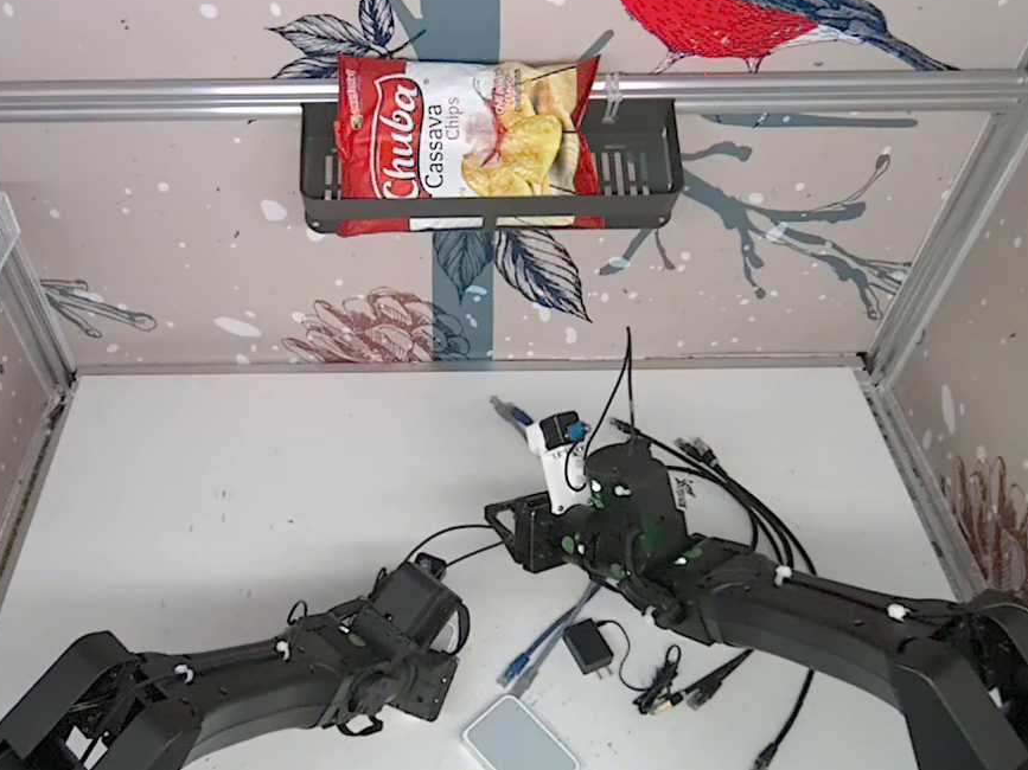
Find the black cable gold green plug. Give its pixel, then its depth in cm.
(687, 447), 114.2 cm
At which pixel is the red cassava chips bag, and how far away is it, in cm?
(406, 126), 90.7 cm
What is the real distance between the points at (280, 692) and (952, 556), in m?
0.917
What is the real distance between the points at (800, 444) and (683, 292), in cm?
26.3
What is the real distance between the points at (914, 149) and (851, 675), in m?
0.766
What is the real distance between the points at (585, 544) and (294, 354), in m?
0.644
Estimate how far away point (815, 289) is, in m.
1.211
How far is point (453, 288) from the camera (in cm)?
121.0
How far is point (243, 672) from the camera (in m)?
0.554
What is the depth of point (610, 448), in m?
0.753
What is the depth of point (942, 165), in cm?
106.6
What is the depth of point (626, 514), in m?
0.710
